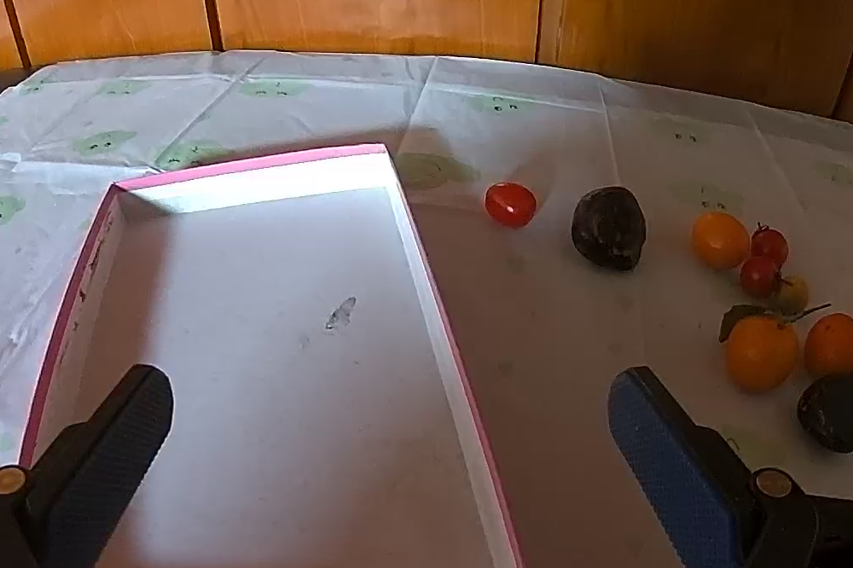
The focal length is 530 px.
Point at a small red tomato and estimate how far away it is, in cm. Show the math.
Position in the image: (509, 201)
Opposite edges: (486, 192), (532, 215)
Size in the image = √((532 − 486)² + (215 − 192)²) = 51 px
Actual size ≈ 3.2 cm
Depth = focal length × actual size ÷ size in the image = 530 × 3.2 ÷ 51 = 33.3 cm
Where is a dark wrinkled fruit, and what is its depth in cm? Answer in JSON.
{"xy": [608, 221], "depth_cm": 28.5}
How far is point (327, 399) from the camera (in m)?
0.23
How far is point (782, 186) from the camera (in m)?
0.36
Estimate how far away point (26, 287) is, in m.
0.29
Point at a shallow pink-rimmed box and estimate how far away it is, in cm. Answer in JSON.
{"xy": [310, 552], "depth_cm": 16.9}
